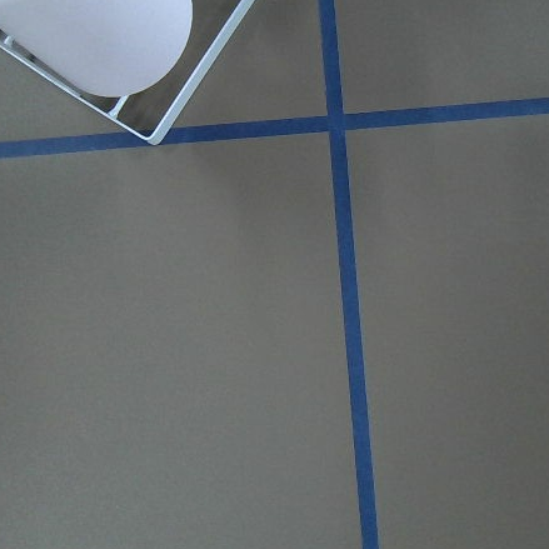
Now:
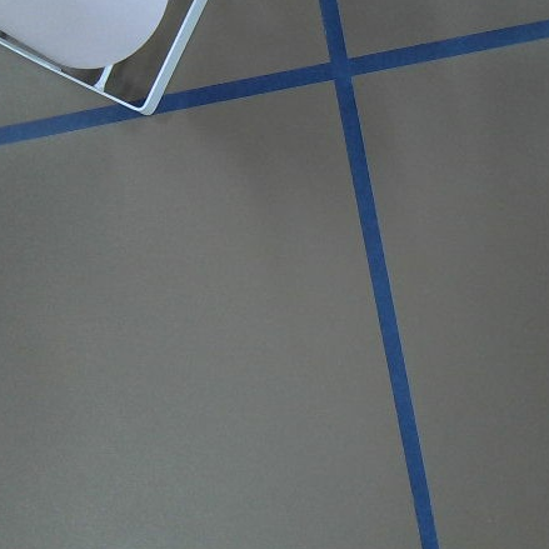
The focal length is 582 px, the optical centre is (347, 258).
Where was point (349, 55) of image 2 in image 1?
[345, 111]
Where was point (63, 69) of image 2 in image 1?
[82, 94]
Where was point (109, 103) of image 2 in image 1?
[120, 130]
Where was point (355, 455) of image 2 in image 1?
[311, 488]
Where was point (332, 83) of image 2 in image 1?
[326, 134]
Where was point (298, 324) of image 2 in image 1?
[270, 354]
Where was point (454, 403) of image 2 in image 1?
[411, 446]
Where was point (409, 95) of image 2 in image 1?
[396, 153]
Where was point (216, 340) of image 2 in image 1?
[191, 361]
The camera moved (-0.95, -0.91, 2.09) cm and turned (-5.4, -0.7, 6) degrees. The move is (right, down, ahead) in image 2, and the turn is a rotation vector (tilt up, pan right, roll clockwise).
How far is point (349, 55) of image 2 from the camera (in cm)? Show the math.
In image 1: (345, 111)
Lens distortion: small
With the camera's turn undone = (345, 111) rotated by (5.4, 0.7, -6) degrees = (333, 52)
Parallax in x = 333 - 349 = -16 px
Pixels from centre = 333 - 347 = -14 px
Depth = (focal length * move right - pixels from centre * move ahead) / parallax = (582 * (-0.95) - (-14) * 2.09) / (-16) = (-552.9 - (-29.26)) / (-16) = -523.64 / (-16) = 32.7 cm
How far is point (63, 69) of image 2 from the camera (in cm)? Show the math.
In image 1: (82, 94)
Lens distortion: small
With the camera's turn undone = (82, 94) rotated by (5.4, 0.7, -6) degrees = (64, 64)
Parallax in y = 64 - 69 = -5 px, too small to triangulate
Estimated depth ~ 32.6 cm
